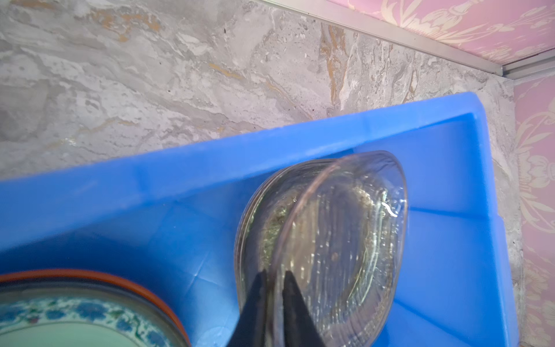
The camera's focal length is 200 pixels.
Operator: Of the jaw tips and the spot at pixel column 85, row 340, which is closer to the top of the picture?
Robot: the jaw tips
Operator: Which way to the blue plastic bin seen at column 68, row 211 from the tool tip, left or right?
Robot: left
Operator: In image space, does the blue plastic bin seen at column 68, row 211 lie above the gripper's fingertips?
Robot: yes
